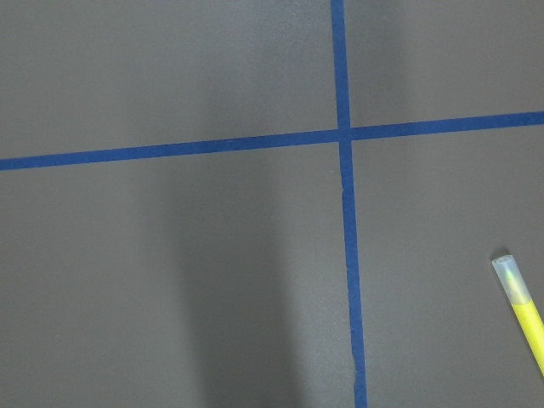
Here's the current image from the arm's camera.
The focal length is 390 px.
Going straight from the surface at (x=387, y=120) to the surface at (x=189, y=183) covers seventeen centimetres.
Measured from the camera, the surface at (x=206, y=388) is thirty-four centimetres away.
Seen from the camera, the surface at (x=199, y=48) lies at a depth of thirty-two centimetres.
